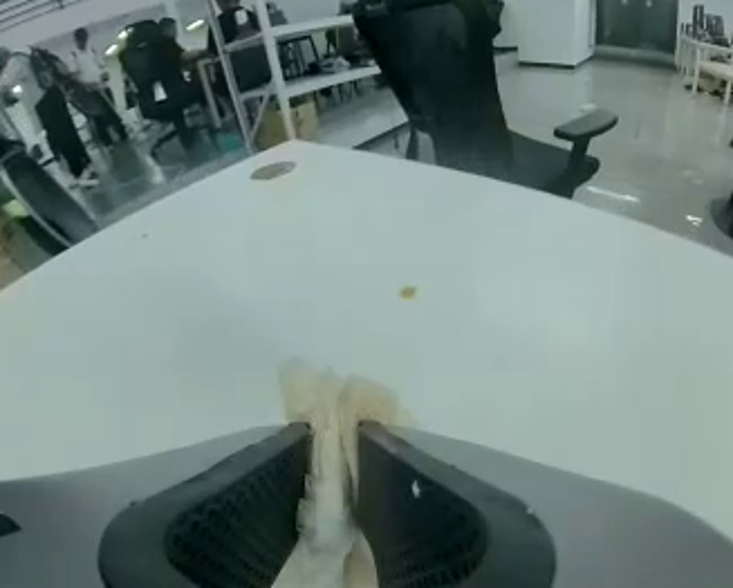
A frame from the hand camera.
What distance is the spot at column 252, row 535 from the camera at?
75 mm
Okay, the spot at column 142, row 223 versus the spot at column 420, row 414: which one's closer to the camera?
The spot at column 420, row 414
is the camera less than 100 mm away from the spot at column 480, row 254
No
Between the spot at column 142, row 223 and the spot at column 534, row 353, how far is it?
406 mm
Please report the distance between the lens and the spot at column 613, row 364.
145 mm
What depth does the camera see the spot at column 534, row 353 at?
158 mm
Is it more than 2000 mm from the camera to the spot at column 216, row 66?
Yes
